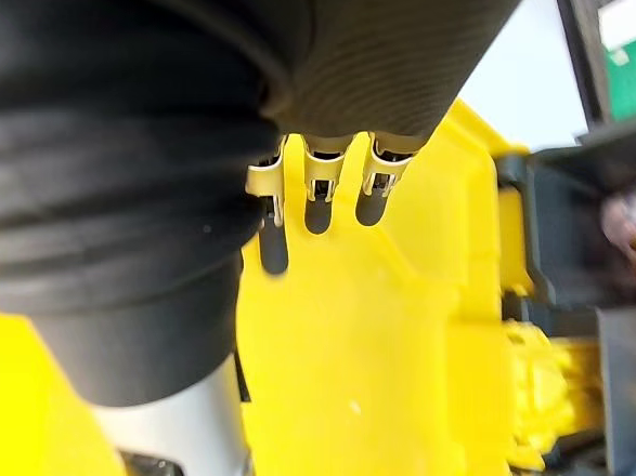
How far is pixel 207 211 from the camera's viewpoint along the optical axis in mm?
57

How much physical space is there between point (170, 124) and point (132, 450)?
0.07 m

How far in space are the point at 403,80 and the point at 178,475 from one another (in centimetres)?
9.6

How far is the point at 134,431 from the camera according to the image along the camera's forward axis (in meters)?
0.06

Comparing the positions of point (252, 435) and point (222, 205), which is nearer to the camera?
point (222, 205)

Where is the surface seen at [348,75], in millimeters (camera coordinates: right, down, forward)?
(6, -32, 65)

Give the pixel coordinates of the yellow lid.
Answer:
[394, 342]

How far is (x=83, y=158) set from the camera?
0.142 ft

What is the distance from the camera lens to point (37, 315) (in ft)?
0.16

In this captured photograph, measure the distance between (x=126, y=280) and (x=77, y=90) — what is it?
0.03m

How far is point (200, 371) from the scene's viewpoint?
2.57 inches

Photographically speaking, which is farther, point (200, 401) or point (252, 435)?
point (252, 435)

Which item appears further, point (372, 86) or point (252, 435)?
point (252, 435)

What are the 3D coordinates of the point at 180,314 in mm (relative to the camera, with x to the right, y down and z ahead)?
(-26, 14, 59)

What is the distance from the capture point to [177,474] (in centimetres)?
6.7

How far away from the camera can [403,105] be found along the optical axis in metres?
0.08

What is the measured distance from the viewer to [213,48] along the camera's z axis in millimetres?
49

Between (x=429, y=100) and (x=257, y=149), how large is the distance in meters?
0.04
